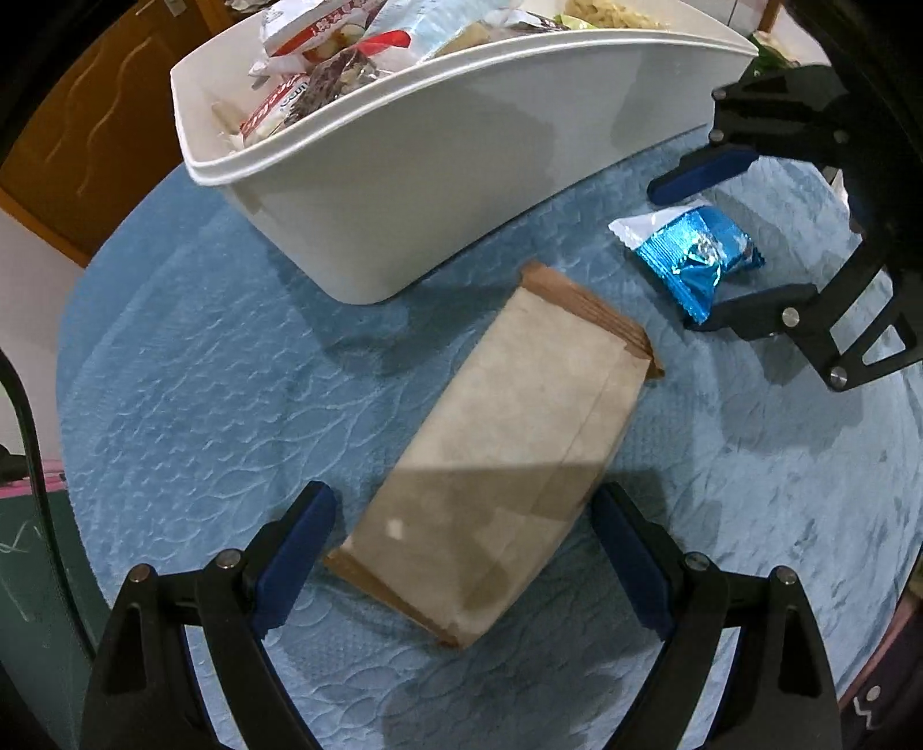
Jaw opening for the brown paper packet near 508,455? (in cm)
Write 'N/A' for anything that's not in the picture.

5.7cm

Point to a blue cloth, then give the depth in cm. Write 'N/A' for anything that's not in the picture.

202,375, 13.0cm

